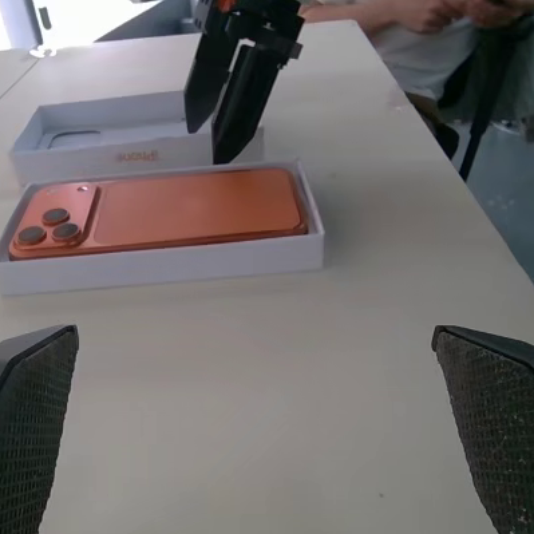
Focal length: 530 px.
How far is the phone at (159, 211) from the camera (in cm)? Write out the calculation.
True span: about 15.7 cm
Edges: (19, 223), (300, 199)
Apparent span = sqrt((300 - 19)^2 + (223 - 199)^2) = 282 px
Depth = focal length * true span / apparent span = 530 * 15.7 / 282 = 29.5 cm
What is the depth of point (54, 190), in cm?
32.0
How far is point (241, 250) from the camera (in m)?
0.269
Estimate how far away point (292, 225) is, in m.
0.267
